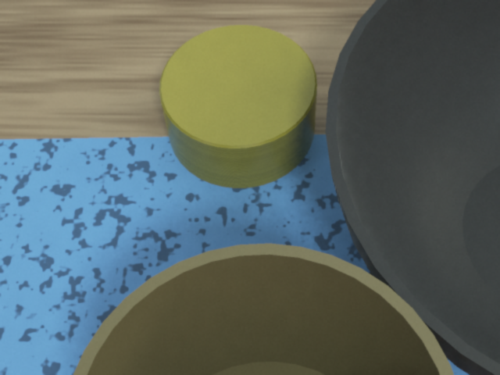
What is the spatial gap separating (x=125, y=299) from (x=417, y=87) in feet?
0.47

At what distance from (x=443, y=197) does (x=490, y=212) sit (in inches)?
0.69

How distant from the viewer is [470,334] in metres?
0.24

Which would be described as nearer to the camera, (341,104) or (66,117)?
(341,104)

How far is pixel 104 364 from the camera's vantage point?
18.0cm

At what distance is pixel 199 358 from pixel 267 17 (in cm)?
16.6

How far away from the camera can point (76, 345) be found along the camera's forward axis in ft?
0.85

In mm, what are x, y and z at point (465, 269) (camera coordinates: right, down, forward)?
(74, 28, 263)

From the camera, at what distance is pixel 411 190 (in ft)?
0.89

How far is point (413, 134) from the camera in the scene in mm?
276

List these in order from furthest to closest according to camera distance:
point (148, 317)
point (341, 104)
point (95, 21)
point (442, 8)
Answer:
point (95, 21)
point (442, 8)
point (341, 104)
point (148, 317)

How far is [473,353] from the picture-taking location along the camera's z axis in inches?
7.25

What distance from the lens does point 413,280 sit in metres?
0.24

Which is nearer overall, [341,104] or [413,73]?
[341,104]

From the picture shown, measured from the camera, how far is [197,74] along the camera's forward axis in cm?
28.4

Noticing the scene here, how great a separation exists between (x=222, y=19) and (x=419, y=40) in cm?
10.1

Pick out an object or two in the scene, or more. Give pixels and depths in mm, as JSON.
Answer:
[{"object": "cylinder", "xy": [239, 105], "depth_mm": 275}]

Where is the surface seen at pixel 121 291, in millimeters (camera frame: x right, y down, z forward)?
(-45, 36, 270)
